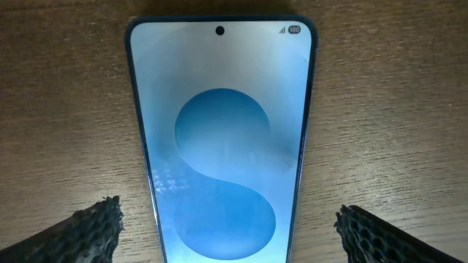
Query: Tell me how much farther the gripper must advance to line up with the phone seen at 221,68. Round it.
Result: About 0.03 meters, forward only.
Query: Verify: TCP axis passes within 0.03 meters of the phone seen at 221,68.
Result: No
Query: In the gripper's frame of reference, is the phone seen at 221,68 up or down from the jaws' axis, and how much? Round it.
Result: Shift 0.05 meters up.
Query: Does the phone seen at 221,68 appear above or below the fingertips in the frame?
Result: The phone seen at 221,68 appears above the fingertips in the frame.
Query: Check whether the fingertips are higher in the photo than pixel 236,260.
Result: Yes.
